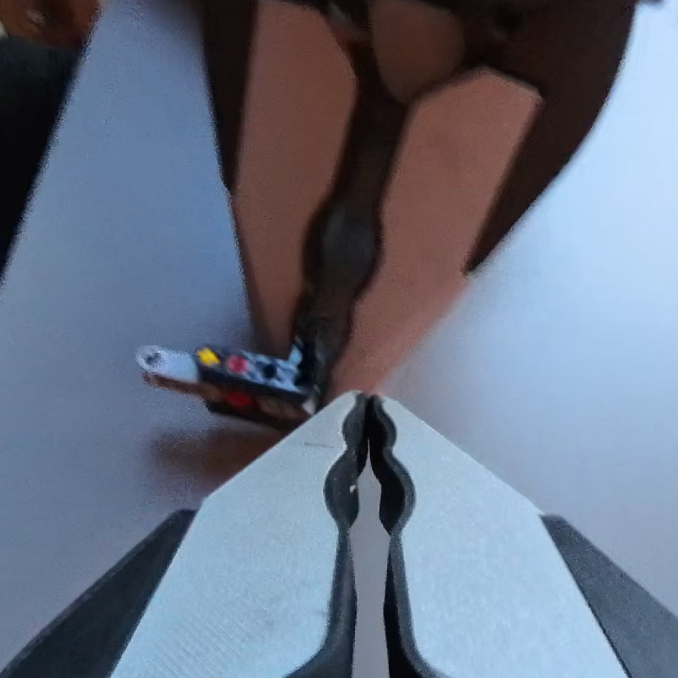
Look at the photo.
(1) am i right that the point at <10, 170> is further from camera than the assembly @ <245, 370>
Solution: Yes.
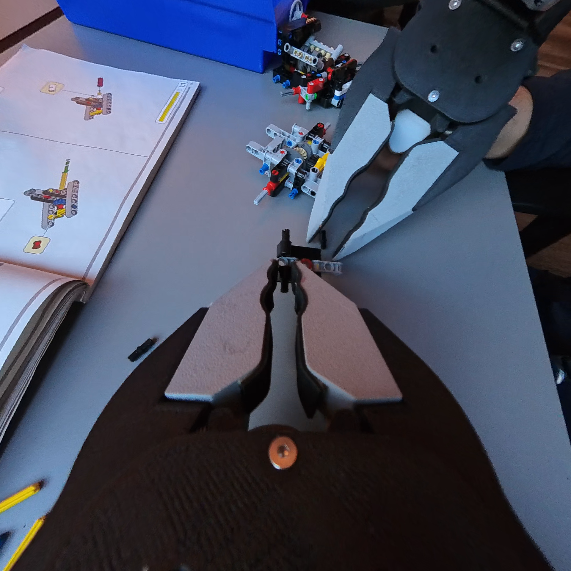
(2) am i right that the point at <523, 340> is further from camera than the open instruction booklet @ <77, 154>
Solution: No.
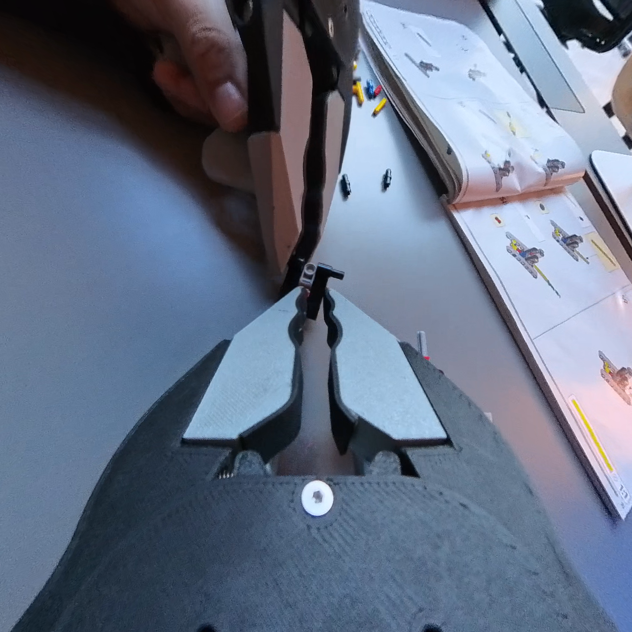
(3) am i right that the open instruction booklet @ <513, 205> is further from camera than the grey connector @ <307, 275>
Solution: Yes.
